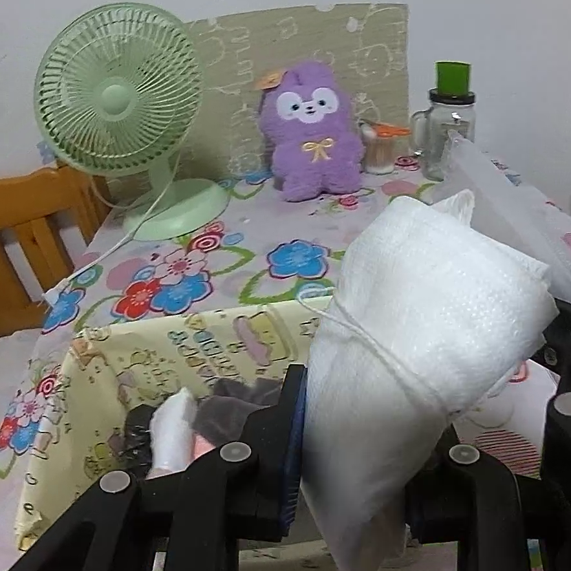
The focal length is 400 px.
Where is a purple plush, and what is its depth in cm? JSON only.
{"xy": [306, 116], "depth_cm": 53.9}
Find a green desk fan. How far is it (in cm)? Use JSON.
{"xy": [119, 83], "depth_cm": 34.6}
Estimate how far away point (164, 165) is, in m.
0.516
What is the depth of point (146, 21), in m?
0.331
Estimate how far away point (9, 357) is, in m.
0.433
